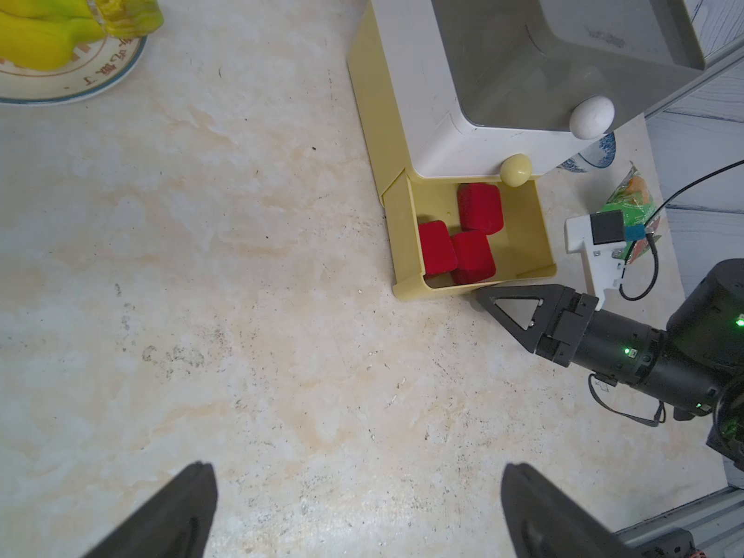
finger alignment to the red box at pixel x=479, y=204 - right: 15.9 centimeters; up: 0.8 centimeters
TCP approach distance the red box at pixel x=479, y=204 - 31.7 centimeters
the white knob at pixel x=591, y=121 distance along gripper axis - 20.7 centimeters
